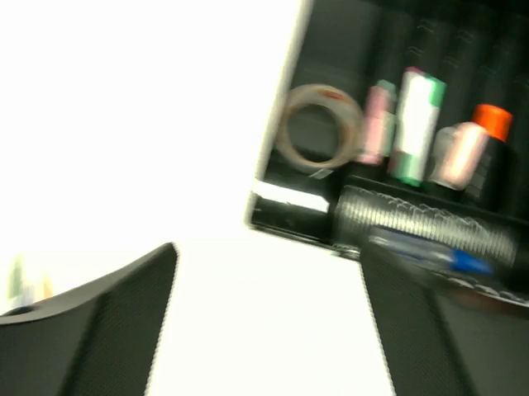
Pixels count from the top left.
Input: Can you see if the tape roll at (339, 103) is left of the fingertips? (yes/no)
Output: No
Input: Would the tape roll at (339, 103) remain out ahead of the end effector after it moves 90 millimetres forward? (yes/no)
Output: Yes
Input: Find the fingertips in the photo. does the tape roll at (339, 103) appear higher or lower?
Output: Higher
